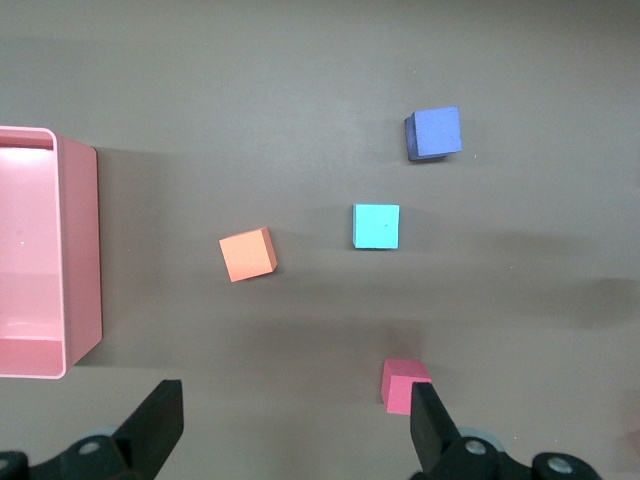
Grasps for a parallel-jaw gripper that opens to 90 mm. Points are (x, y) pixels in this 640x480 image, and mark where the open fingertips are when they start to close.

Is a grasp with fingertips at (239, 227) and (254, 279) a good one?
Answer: Yes

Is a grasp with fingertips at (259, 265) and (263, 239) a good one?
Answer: No

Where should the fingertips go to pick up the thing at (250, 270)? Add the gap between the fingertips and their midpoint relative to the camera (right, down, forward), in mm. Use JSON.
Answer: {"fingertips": [[238, 224], [261, 280]], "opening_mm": 87, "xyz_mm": [-105, 12, 561]}

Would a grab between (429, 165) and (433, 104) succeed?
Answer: Yes

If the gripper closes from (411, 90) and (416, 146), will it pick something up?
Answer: No

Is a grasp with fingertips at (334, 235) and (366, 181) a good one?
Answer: No

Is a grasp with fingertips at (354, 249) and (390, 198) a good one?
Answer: Yes

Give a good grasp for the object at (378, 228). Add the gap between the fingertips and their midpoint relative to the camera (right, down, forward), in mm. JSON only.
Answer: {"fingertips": [[346, 225], [401, 225]], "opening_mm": 79, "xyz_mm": [73, -27, 557]}

